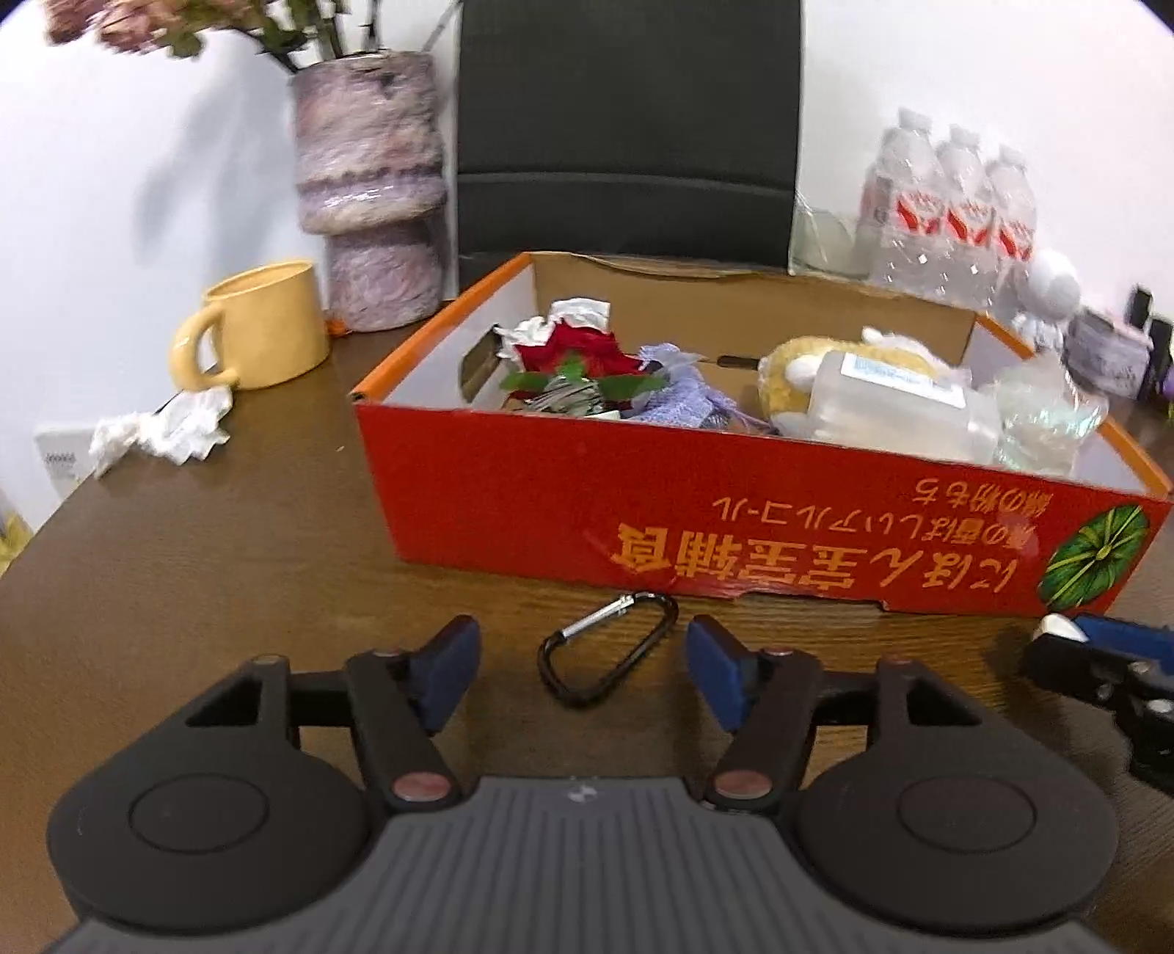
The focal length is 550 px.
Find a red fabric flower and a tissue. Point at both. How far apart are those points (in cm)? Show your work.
Red fabric flower: at (601, 356), depth ≈ 23.9 cm
Tissue: at (185, 428), depth ≈ 27.8 cm
Difference in the image plane ≈ 26.0 cm
Depth difference = 27.8 − 23.9 = 3.9 cm
Straight-line distance = √(difference in the image plane² + depth difference²) = √(26.0² + 3.9²) = 26.3 cm
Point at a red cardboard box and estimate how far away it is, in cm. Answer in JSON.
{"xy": [621, 505], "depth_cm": 17.2}
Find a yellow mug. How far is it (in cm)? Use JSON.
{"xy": [263, 319], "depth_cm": 32.7}
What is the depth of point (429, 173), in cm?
38.1
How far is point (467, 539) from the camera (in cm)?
19.5
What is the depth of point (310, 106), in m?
0.307
